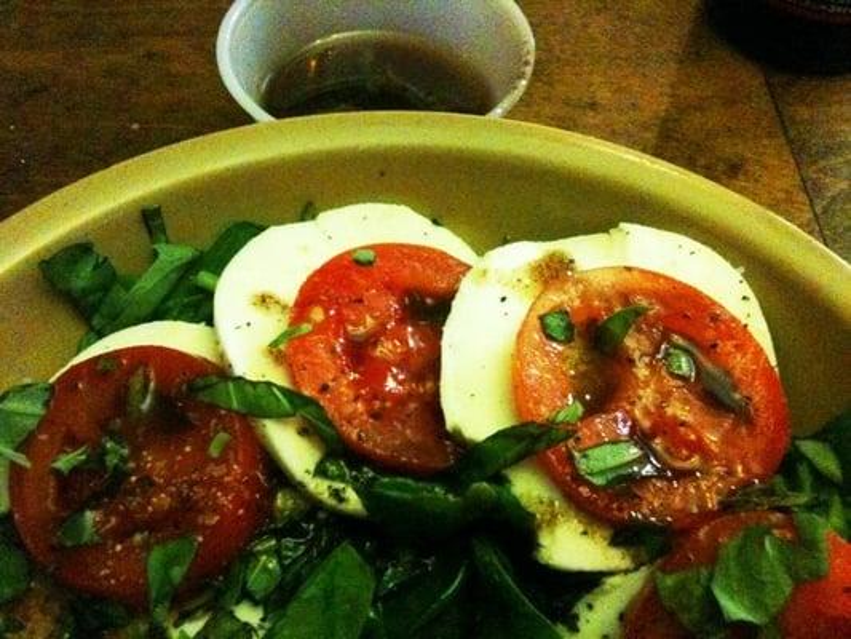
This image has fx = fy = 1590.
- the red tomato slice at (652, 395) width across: 6 centimeters.
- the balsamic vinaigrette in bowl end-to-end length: 6 centimeters.
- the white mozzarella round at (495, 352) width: 7 centimeters.
